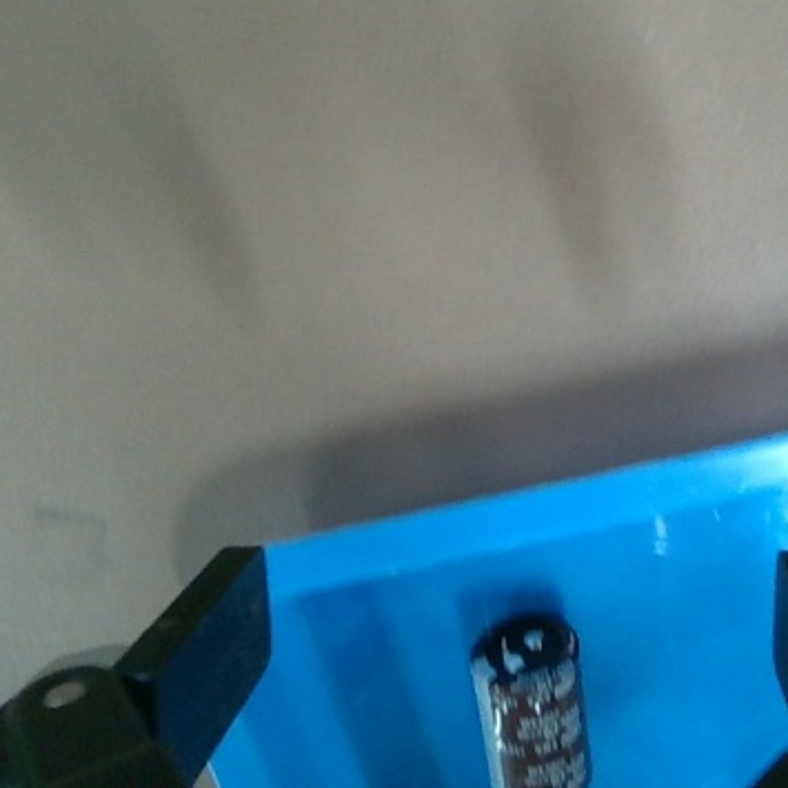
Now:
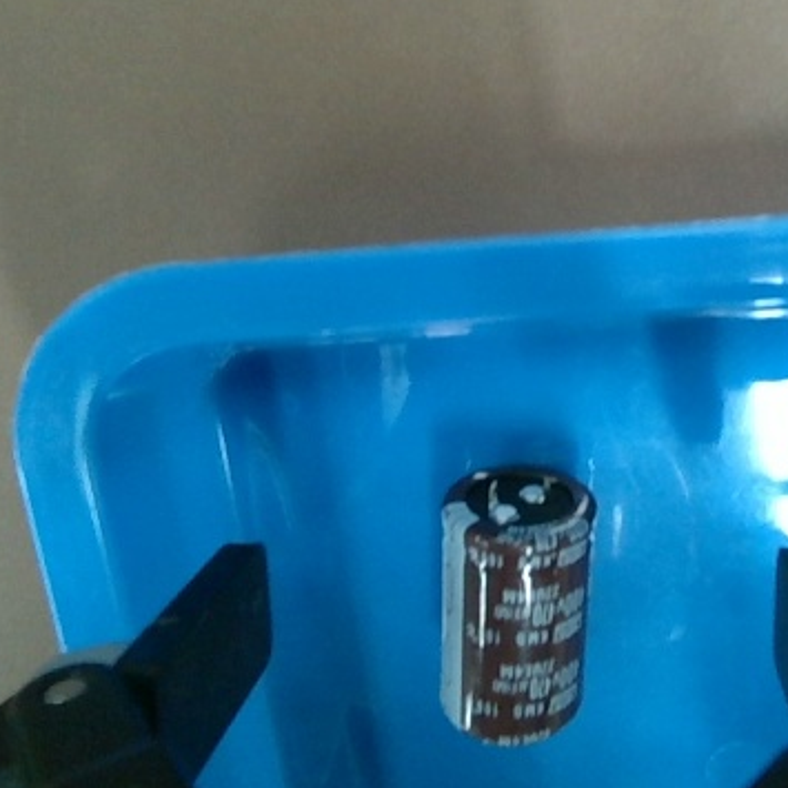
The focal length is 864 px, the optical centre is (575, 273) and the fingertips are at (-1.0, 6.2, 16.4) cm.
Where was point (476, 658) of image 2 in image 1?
[509, 767]
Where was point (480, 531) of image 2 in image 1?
[499, 683]
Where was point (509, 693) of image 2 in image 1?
[536, 785]
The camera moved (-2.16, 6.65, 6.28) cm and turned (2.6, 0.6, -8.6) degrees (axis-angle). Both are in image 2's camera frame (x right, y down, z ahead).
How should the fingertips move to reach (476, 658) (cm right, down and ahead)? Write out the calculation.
In image 1: (509, 767)
Lens distortion: small
Corrected for the turn = (509, 767) rotated by (-2.6, -0.6, 8.6) degrees = (420, 804)
Parallax in y = 804 − 658 = 146 px
Pixels from centre = 804 − 273 = 531 px
Depth = (focal length × move down − pixels from centre × move ahead) / parallax = (864 × 6.65 − 531 × 6.28) / 146 = (5745.6 − 3334.68) / 146 = 2410.92 / 146 = 16.5 cm
Right of the camera = (x − centre x) × depth / focal length = (476 − 575) × 16.5 / 864 = -1.9 cm
Down from the camera = (y − centre y) × depth / focal length = (658 − 273) × 16.5 / 864 = 7.4 cm
From the fingertips = (right, down, depth) − fingertips = (-1.9, 7.4, 16.5) − (-1.0, 6.2, 16.4) = (-0.9, 1.2, 0.1) cm
Between the fingers? maybe
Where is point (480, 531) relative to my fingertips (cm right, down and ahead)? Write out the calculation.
In image 1: (499, 683)
Lens distortion: small
Corrected for the turn = (499, 683) rotated by (-2.6, -0.6, 8.6) degrees = (423, 715)
Parallax in y = 715 − 531 = 184 px
Pixels from centre = 715 − 273 = 442 px
Depth = (focal length × move down − pixels from centre × move ahead) / parallax = (864 × 6.65 − 442 × 6.28) / 184 = (5745.6 − 2775.76) / 184 = 2969.84 / 184 = 16.1 cm
Right of the camera = (x − centre x) × depth / focal length = (480 − 575) × 16.1 / 864 = -1.8 cm
Down from the camera = (y − centre y) × depth / focal length = (531 − 273) × 16.1 / 864 = 4.8 cm
From the fingertips = (right, down, depth) − fingertips = (-1.8, 4.8, 16.1) − (-1.0, 6.2, 16.4) = (-0.8, -1.4, -0.3) cm
Between the fingers? maybe
